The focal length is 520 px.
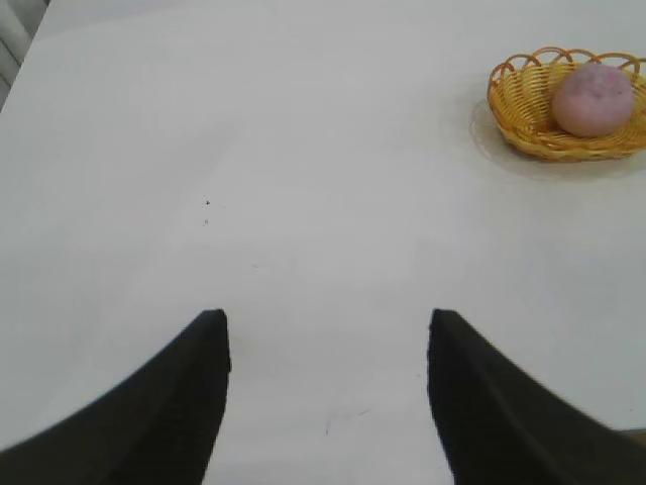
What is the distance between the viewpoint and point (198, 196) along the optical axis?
0.41 metres

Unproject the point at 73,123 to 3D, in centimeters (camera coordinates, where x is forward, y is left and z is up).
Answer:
(45.9, 22.4, 9.2)

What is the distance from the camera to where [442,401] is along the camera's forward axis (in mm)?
111

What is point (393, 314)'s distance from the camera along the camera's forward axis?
13.46 inches

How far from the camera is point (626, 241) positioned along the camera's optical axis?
37.7 cm

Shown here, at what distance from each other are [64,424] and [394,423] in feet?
0.82

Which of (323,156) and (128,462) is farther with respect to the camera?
(323,156)

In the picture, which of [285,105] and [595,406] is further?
[285,105]

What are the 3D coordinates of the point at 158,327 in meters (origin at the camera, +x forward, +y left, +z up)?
(0.338, 0.110, -0.064)

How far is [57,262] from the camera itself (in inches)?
14.54

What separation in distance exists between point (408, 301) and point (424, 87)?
0.751 ft

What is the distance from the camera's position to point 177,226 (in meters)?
0.39

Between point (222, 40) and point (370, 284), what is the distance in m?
0.32

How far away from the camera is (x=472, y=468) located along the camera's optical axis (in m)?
0.09

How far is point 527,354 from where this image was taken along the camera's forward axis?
326 mm

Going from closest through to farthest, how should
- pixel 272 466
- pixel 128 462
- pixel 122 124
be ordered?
pixel 128 462 → pixel 272 466 → pixel 122 124

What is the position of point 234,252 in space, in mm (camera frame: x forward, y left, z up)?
(373, 68, -16)

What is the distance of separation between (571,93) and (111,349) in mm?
385

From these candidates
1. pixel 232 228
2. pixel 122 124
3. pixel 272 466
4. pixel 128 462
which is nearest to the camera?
pixel 128 462

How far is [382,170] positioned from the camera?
0.42m

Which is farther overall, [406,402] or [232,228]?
[232,228]

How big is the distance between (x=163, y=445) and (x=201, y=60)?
0.49m

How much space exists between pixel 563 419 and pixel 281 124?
1.323ft
